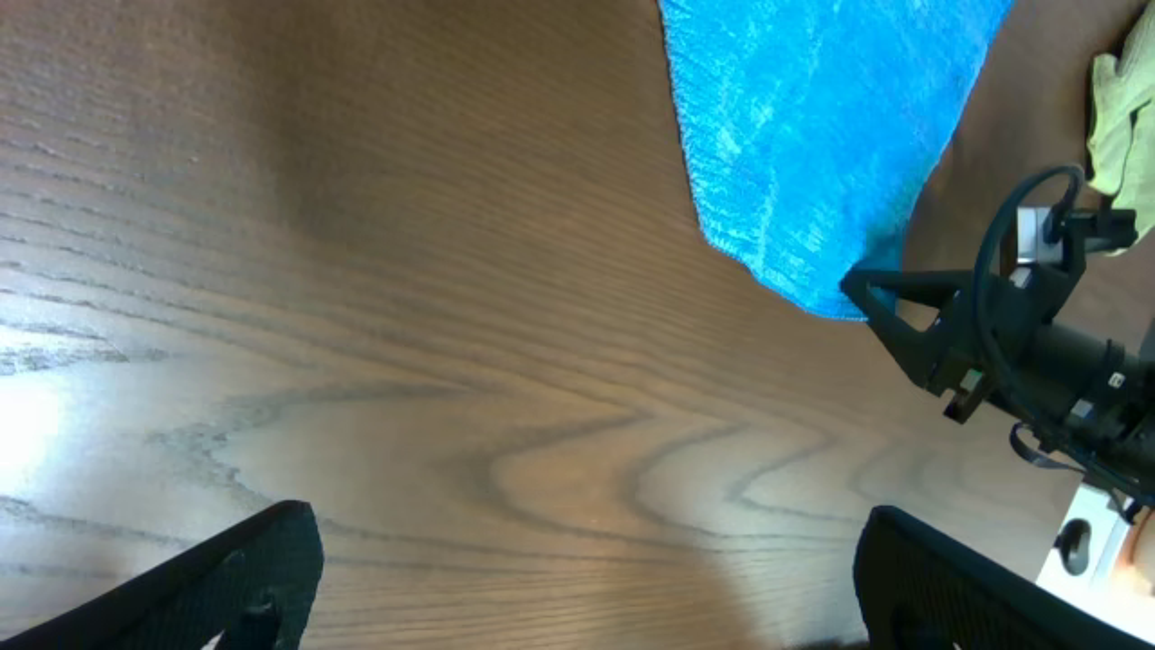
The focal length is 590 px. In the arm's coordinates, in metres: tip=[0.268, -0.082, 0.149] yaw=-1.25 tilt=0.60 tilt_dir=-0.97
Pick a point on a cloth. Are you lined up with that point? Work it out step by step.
Cloth: at (823, 83)
Where the gripper would land if lowered vertically: (349, 308)
Offset right in the image ≈ 0.261 m
Offset up in the image ≈ 0.094 m
Image right, in the arm's axes = (cos(yaw), sin(yaw)) = (cos(-1.25), sin(-1.25)) = (0.315, -0.949)
Image up, in the arm's axes = (-sin(yaw), cos(yaw)) = (0.949, 0.315)
Move = offset right × image right + offset up × image up = 0.261 × (0.315, -0.949) + 0.094 × (0.949, 0.315) = (0.171, -0.218) m
Target = tip + move = (0.268, -0.082) + (0.171, -0.218) = (0.439, -0.300) m
Distance to move = √(0.171² + (-0.218)²) = 0.277 m
Lined up (within 0.02 m)? 0.277 ≥ 0.02, so no
